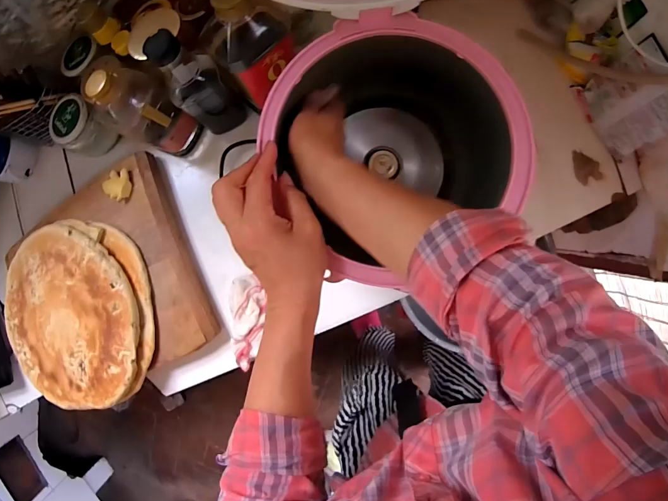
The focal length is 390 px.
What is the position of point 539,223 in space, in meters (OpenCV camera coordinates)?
(0.323, -0.046, 0.552)

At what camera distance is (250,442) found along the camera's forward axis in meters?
0.28

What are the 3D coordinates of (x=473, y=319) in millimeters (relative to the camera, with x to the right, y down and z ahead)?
(85, 42, 225)

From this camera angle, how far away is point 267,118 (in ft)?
1.08

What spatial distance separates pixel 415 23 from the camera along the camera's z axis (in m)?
0.33

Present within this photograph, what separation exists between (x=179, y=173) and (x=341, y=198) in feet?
1.18

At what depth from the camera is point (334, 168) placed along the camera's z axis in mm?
312

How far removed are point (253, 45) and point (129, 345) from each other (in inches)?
16.91

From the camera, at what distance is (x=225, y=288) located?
0.55 m

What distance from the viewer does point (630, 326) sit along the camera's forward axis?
17.3cm

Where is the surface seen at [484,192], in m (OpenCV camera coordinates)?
(0.192, -0.078, 0.471)

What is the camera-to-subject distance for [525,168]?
33.0 centimetres

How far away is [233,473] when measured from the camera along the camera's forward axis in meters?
0.28

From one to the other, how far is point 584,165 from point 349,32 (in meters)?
0.44

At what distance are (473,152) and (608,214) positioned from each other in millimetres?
346

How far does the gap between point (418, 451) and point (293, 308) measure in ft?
0.48

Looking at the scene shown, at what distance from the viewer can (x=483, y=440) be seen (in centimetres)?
21.3

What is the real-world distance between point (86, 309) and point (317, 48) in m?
0.47
